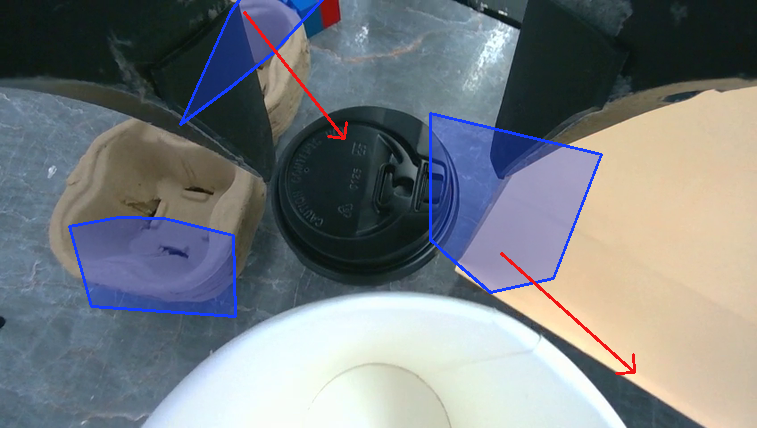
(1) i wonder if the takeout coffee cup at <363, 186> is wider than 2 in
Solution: yes
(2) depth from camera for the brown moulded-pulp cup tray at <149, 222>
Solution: 10.1 in
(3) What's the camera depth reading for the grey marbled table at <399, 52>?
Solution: 13.7 in
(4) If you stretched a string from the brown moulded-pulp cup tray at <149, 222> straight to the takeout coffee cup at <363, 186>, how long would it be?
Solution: 6.6 in
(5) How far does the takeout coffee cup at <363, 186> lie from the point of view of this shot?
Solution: 6.9 in
